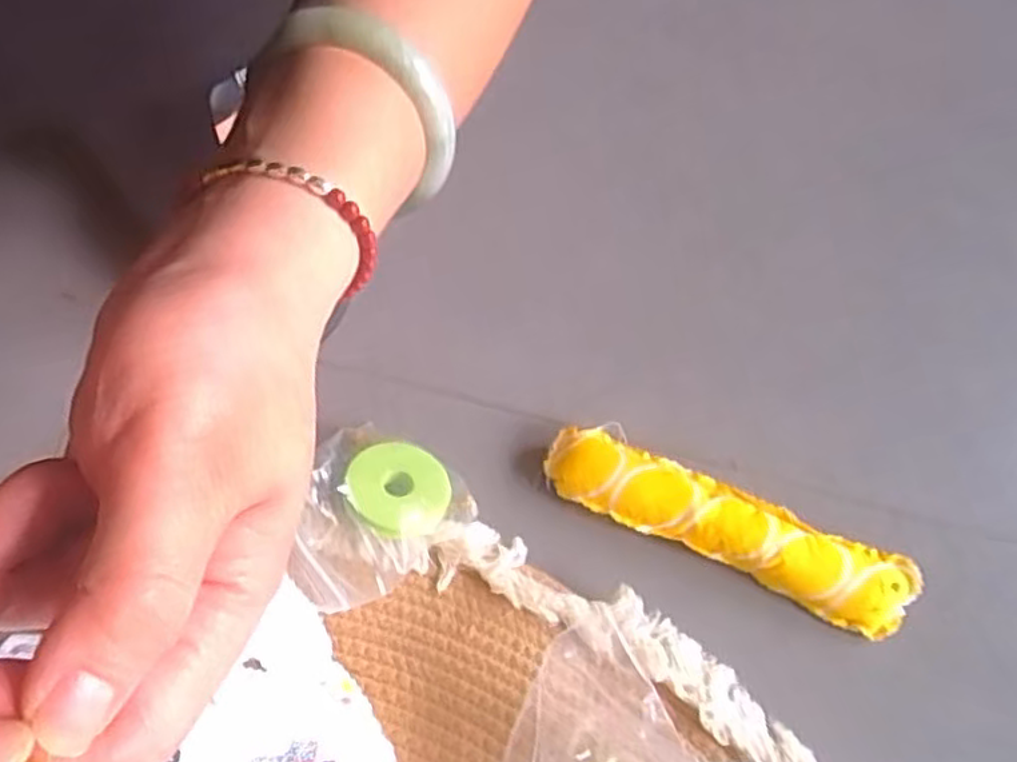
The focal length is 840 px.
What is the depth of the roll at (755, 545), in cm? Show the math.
Endpoints: (549, 447), (908, 609)
Actual size ≈ 21.5 cm
Size in the image = √((908 - 549)² + (609 - 447)²) = 394 px
Distance from the camera = focal length × actual size / size in the image = 840 × 21.5 / 394 = 45.8 cm
